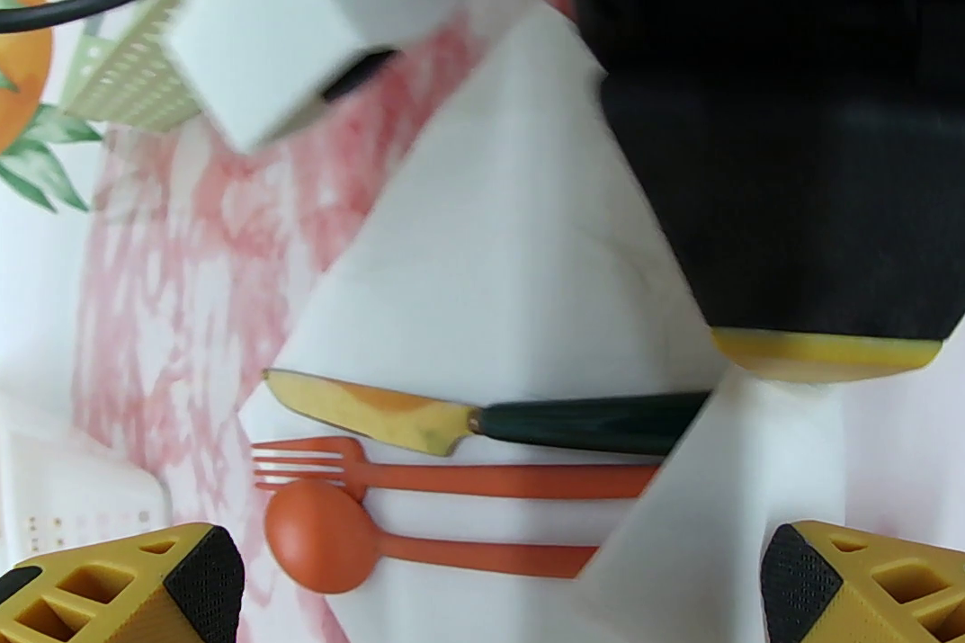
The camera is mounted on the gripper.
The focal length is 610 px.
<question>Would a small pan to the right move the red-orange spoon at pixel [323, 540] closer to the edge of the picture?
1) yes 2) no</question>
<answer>1</answer>
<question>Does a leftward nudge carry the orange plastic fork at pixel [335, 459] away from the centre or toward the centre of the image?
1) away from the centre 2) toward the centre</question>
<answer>1</answer>
